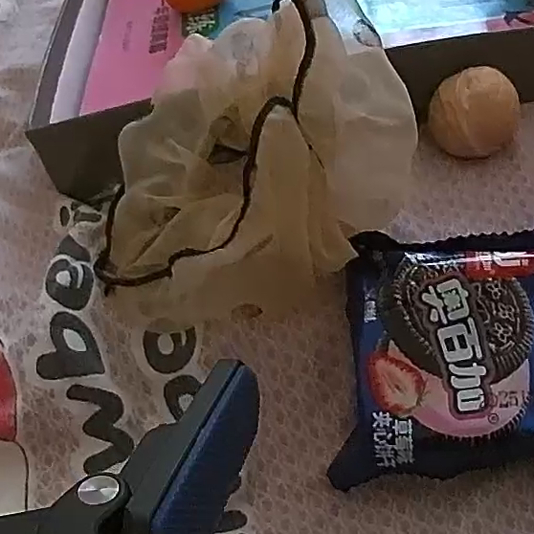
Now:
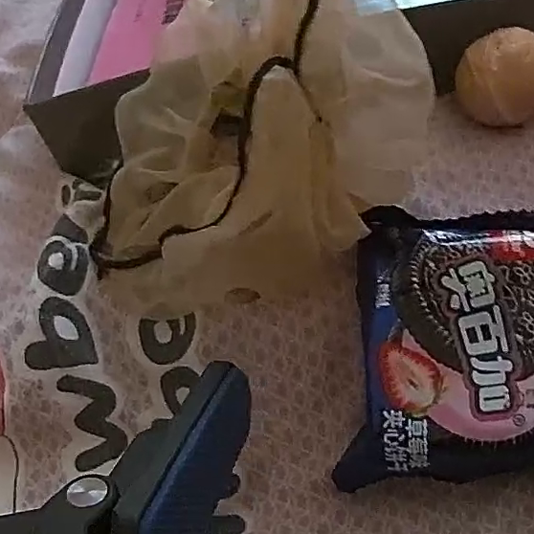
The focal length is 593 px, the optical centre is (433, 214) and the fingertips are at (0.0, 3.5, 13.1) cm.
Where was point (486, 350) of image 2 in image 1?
[462, 357]
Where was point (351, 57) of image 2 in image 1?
[342, 99]
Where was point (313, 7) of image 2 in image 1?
[309, 54]
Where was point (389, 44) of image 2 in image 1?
[376, 87]
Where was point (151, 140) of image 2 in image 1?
[153, 167]
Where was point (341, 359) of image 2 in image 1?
[330, 368]
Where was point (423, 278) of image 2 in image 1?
[405, 294]
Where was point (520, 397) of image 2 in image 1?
[493, 398]
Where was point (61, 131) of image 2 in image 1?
[64, 157]
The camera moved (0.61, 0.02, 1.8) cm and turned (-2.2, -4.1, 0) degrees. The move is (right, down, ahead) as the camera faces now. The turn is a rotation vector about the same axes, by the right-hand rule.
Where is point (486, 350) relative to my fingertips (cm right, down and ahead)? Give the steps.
In image 1: (462, 357)
Lens distortion: small
With the camera's turn undone = (462, 357) rotated by (2.2, 4.1, 0) degrees = (504, 334)
Shift in x = 504 − 486 = 18 px
Pixels from centre = 504 − 433 = 71 px
Depth = (focal length × move right − pixels from centre × move ahead) / shift = (593 × 0.61 − 71 × 1.8) / 18 = (361.73 − 127.8) / 18 = 233.93 / 18 = 13.0 cm
Right of the camera = (x − centre x) × depth / focal length = (486 − 433) × 13.0 / 593 = 1.2 cm
Down from the camera = (y − centre y) × depth / focal length = (350 − 214) × 13.0 / 593 = 3.0 cm
Offset = (right, down, depth) − fingertips = (1.2, 3.0, 13.0) − (0.0, 3.5, 13.1) = (1.2, -0.5, -0.1) cm
Between the fingers? yes
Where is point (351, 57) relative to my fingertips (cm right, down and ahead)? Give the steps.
In image 1: (342, 99)
Lens distortion: small
With the camera's turn undone = (342, 99) rotated by (2.2, 4.1, 0) degrees = (384, 76)
Shift in x = 384 − 351 = 33 px
Pixels from centre = 384 − 433 = -49 px
Depth = (focal length × move right − pixels from centre × move ahead) / shift = (593 × 0.61 − (-49) × 1.8) / 33 = (361.73 − (-88.2)) / 33 = 449.93 / 33 = 13.6 cm
Right of the camera = (x − centre x) × depth / focal length = (351 − 433) × 13.6 / 593 = -1.9 cm
Down from the camera = (y − centre y) × depth / focal length = (57 − 214) × 13.6 / 593 = -3.6 cm
Offset = (right, down, depth) − fingertips = (-1.9, -3.6, 13.6) − (0.0, 3.5, 13.1) = (-1.9, -7.1, 0.5) cm
Between the fingers? no
